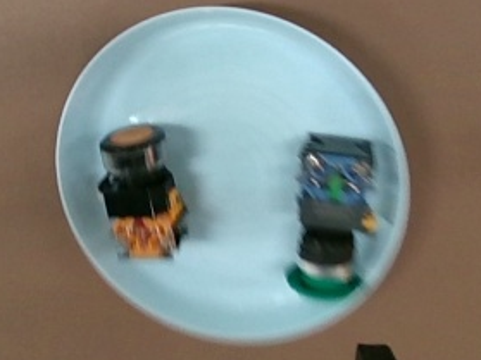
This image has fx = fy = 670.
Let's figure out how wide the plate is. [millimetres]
187
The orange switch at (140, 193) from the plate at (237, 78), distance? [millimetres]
78
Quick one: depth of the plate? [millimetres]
345
